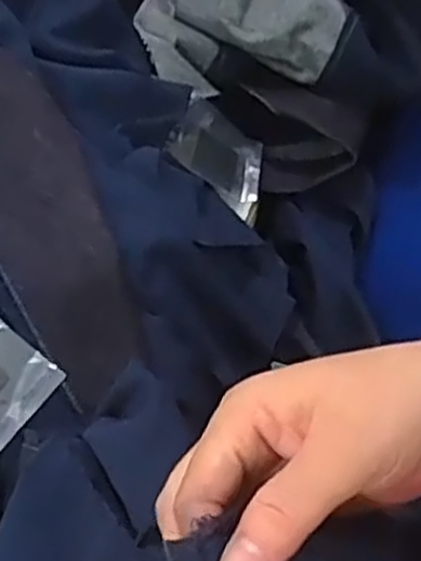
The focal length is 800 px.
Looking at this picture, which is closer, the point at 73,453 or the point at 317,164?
the point at 73,453

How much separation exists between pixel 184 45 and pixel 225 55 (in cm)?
3.2

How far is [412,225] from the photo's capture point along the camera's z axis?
2.016 feet

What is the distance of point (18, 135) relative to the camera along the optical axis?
0.454 metres

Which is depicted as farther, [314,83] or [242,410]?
[314,83]

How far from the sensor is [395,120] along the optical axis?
59.0cm

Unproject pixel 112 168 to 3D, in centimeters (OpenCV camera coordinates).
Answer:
(-5.9, -6.7, 48.2)

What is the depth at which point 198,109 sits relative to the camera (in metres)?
0.572

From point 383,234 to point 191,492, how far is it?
39.2cm

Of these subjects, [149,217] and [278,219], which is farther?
[278,219]

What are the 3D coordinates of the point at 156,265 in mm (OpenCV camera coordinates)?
(-31, -9, 461)

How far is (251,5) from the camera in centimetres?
58.5

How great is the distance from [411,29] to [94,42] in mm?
222

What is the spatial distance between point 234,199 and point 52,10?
0.183 meters

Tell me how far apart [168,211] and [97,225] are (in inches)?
2.38

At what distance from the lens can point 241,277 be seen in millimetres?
548

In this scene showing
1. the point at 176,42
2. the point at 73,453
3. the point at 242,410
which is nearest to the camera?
the point at 242,410

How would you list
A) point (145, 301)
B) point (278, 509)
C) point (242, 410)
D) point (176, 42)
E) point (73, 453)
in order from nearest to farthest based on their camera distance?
point (278, 509)
point (242, 410)
point (73, 453)
point (145, 301)
point (176, 42)

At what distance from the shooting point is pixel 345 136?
59.4cm

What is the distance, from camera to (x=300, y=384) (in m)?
0.275

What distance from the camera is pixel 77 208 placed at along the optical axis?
17.69 inches

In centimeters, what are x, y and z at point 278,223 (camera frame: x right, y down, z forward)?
(5.1, -4.3, 61.6)

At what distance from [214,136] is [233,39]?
2.75 inches
